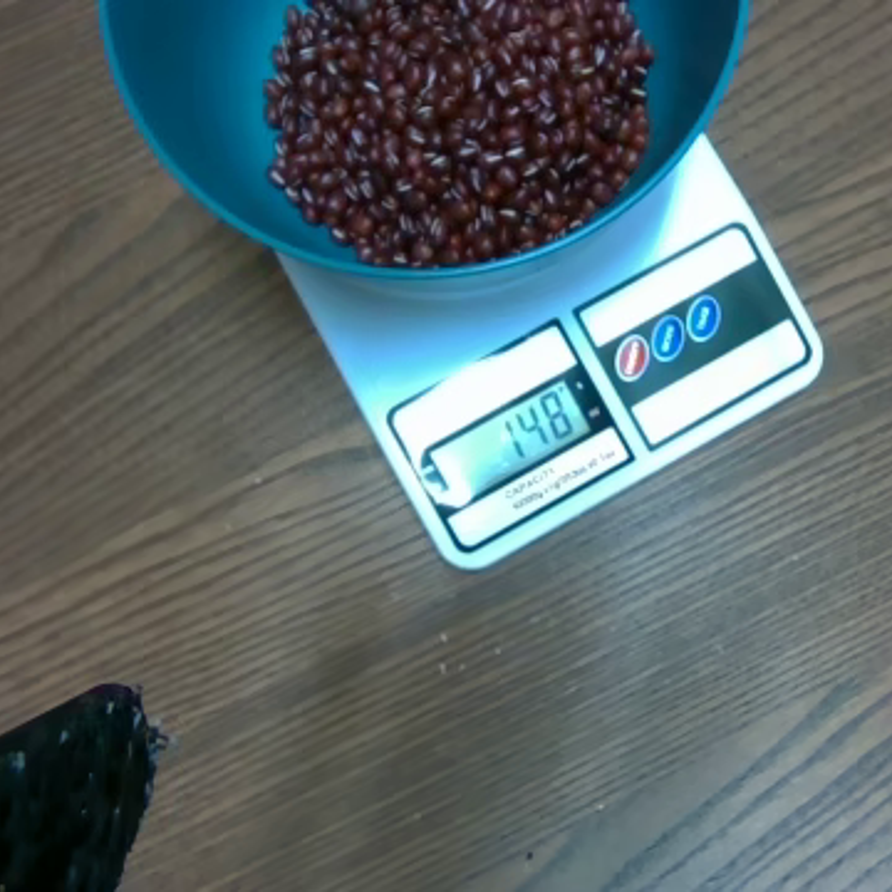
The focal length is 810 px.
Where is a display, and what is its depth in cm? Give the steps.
Location: (543, 422)
Edge pixels: (444, 479), (578, 405)
Apparent size = sqrt((578 - 444)^2 + (479 - 405)^2) = 153 px
Physical size: about 5.2 cm
Distance from the camera = focal length * physical size / apparent size = 810 * 5.2 / 153 = 27.5 cm
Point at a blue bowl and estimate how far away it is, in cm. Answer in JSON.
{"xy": [184, 45], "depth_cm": 22.9}
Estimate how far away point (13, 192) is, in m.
0.304
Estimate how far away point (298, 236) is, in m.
0.240
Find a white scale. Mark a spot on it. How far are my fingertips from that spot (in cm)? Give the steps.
Where the fingertips would meet: pixel (535, 733), depth: about 9.5 cm
White scale: pixel (548, 372), depth: about 27.7 cm
Ahead = object depth - fingertip depth = 27.7 - 9.5 = 18.2 cm
Right of the fingertips: about 0.3 cm
Down from the fingertips: about -5.9 cm
Total distance = sqrt(ahead^2 + right^2 + down^2) = sqrt(18.2^2 + 0.3^2 + (-5.9)^2) = 19.1 cm
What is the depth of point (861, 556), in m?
0.290
